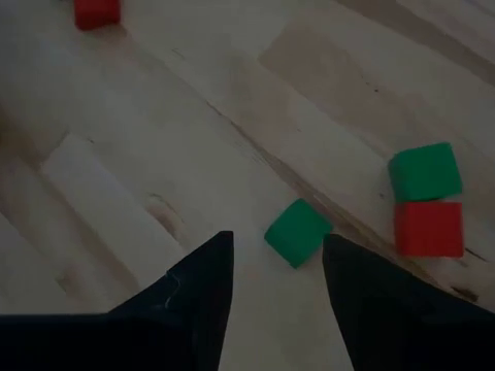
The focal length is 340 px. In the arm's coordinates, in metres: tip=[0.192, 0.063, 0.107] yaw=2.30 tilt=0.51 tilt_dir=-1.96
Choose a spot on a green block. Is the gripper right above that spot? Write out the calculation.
Green block: pixel (298, 232)
Going straight down, the gripper lands at: (307, 232)
Gap right in the image: about -0.006 m
Gap up in the image: about 0.000 m
Image right, in the arm's axes = (cos(yaw), sin(yaw)) = (cos(2.30), sin(2.30)) = (-0.666, 0.746)
Image up, in the arm's axes = (-sin(yaw), cos(yaw)) = (-0.746, -0.666)
Move = gap right * image right + gap up * image up = -0.006 * (-0.666, 0.746) + 0.000 * (-0.746, -0.666) = (0.004, -0.004) m
Goal = tip + move = (0.192, 0.063) + (0.004, -0.004) = (0.196, 0.059) m
Distance to move = sqrt(0.004^2 + (-0.004)^2) = 0.006 m
Lined up (within 0.02 m)? 0.006 < 0.02, so yes
